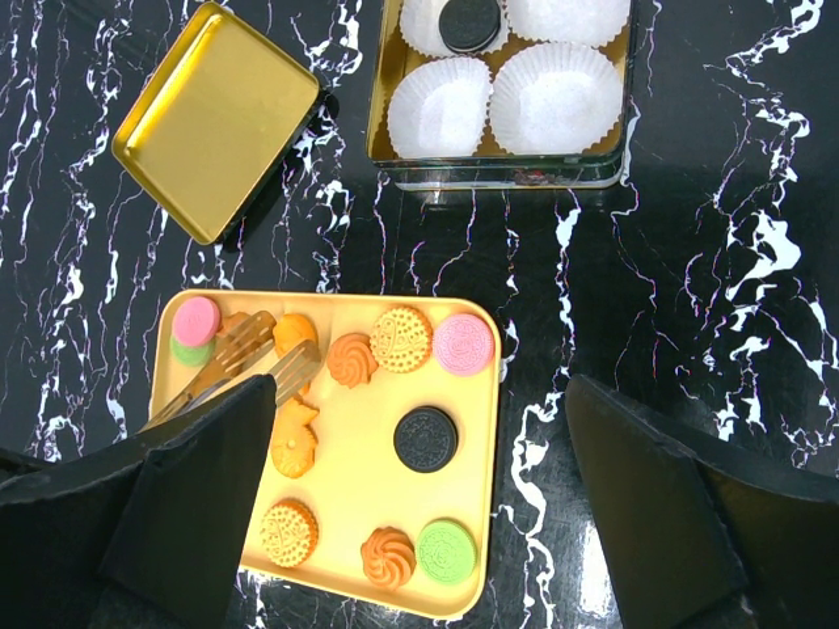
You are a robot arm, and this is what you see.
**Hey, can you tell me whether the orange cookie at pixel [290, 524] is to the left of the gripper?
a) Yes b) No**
a)

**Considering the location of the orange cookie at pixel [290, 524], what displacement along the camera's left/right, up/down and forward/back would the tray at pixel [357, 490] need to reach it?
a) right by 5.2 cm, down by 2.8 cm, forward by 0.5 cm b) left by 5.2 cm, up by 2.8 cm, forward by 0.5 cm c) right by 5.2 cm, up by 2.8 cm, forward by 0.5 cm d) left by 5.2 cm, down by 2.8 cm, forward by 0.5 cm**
d)

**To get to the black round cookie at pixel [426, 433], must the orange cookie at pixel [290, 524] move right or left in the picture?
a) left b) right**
b)

